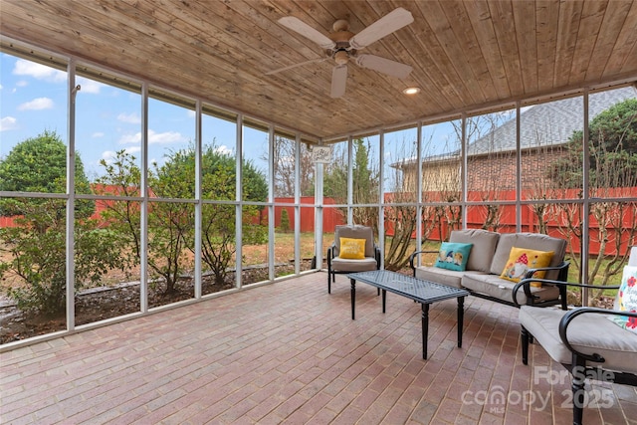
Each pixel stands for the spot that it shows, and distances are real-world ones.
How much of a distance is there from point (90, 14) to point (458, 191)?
16.2 ft

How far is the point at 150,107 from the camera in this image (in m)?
3.73

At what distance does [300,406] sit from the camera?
6.38 feet

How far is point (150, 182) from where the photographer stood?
379cm

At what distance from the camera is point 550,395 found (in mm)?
2074

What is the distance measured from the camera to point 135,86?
3621 millimetres

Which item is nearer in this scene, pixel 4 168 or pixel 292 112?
pixel 4 168

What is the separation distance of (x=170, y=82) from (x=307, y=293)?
3433 mm

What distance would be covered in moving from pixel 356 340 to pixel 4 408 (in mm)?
2597

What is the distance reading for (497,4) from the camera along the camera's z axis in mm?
2275

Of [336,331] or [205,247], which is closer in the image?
[336,331]

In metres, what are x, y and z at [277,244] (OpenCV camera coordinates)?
(-0.76, 0.59, 5.48)

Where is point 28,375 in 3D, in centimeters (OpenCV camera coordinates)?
(-226, 127, 231)

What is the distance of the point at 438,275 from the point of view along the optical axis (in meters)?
3.77

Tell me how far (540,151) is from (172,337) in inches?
204

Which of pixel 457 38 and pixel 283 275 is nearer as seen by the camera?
pixel 457 38

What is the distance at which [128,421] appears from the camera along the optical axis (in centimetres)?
180

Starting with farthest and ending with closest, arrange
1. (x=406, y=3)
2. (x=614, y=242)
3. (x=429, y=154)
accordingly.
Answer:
(x=429, y=154) > (x=614, y=242) > (x=406, y=3)

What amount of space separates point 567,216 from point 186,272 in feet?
17.3

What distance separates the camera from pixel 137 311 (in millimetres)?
3658

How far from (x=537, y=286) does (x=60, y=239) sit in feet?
16.4

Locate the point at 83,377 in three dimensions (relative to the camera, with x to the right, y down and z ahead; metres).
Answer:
(-1.81, 1.27, 2.28)

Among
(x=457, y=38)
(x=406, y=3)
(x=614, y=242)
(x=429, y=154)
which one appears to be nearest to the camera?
(x=406, y=3)
